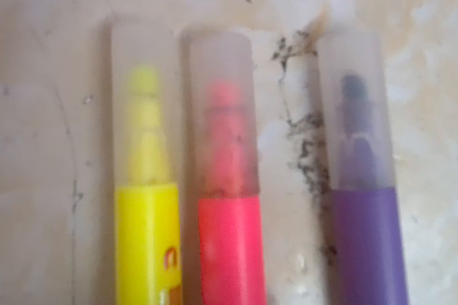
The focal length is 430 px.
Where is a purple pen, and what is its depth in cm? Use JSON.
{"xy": [370, 263], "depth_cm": 9.7}
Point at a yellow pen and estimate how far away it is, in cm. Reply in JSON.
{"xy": [143, 43], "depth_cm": 10.9}
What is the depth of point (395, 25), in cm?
11.5
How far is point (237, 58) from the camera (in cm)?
10.6
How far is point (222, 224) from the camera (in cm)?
9.6
